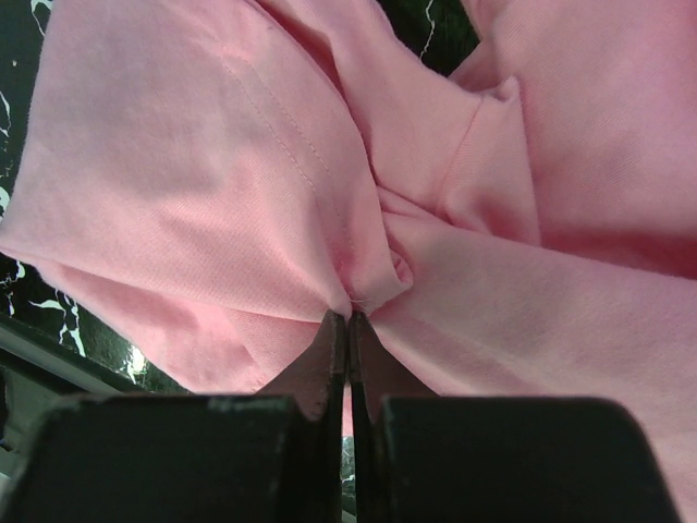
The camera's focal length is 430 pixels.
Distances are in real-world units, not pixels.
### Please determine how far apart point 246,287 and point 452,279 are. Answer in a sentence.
They're about 68mm apart.

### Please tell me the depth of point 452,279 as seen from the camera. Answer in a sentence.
It's about 127mm away.

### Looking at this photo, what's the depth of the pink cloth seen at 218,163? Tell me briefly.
Roughly 139mm.

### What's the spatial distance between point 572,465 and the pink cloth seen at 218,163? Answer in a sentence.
I get 133mm.

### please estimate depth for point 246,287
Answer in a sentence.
Its depth is about 144mm.

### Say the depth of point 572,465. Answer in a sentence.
It's about 31mm away.

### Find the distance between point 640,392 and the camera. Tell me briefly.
Around 116mm.

